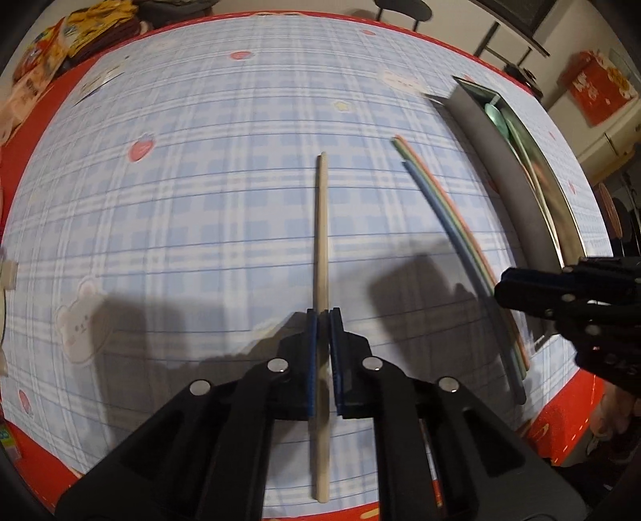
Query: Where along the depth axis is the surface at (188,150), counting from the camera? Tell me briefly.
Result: Looking through the camera, the surface at (188,150) is about 152 mm away.
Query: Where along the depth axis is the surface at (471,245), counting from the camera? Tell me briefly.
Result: Looking through the camera, the surface at (471,245) is about 162 mm away.
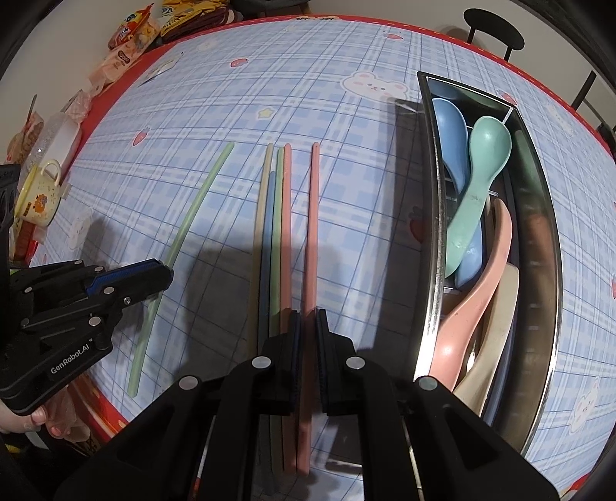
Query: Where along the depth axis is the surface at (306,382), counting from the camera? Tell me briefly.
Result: Looking through the camera, the surface at (306,382) is about 121 mm away.
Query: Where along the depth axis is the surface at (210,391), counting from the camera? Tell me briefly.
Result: Looking through the camera, the surface at (210,391) is about 69 mm away.
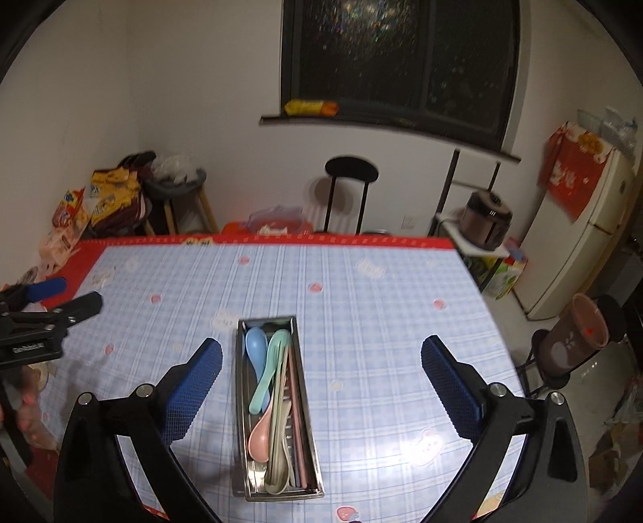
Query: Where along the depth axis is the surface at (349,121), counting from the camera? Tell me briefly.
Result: Looking through the camera, the surface at (349,121) is about 1044 mm away.
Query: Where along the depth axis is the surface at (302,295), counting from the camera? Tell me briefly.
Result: Looking through the camera, the surface at (302,295) is about 491 mm away.
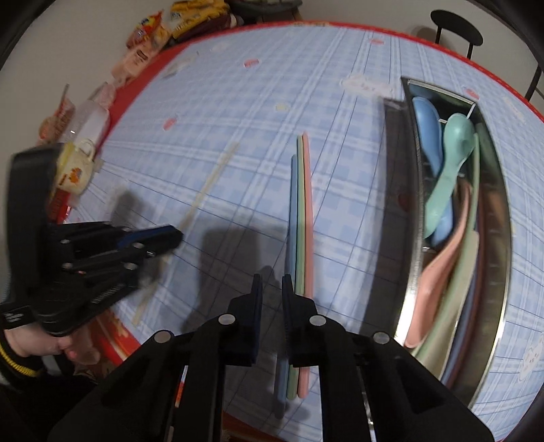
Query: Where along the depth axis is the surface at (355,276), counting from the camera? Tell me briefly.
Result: Looking through the camera, the surface at (355,276) is about 141 mm away.
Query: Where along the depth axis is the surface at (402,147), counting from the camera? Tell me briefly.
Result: Looking through the camera, the surface at (402,147) is about 158 mm away.
